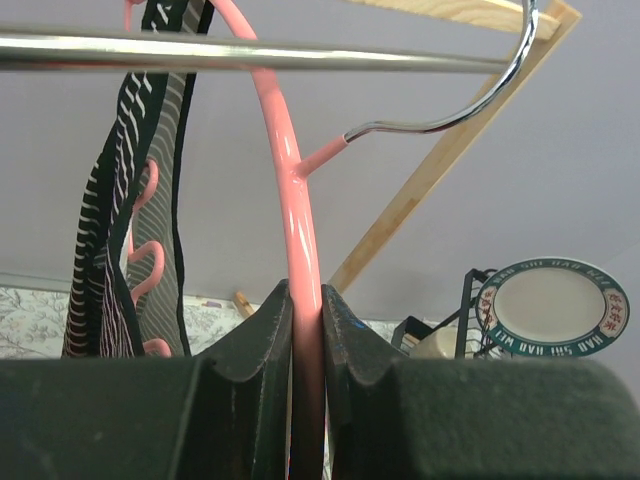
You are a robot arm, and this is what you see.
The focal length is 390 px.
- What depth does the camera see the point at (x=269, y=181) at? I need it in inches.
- 21.5 in
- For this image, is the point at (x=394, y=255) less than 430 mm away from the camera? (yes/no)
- No
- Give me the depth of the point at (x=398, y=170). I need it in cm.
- 55.8 cm
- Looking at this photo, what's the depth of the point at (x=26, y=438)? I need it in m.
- 0.030 m
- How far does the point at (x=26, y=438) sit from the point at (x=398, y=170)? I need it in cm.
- 56.0 cm
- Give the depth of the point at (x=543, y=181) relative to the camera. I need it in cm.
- 61.1 cm
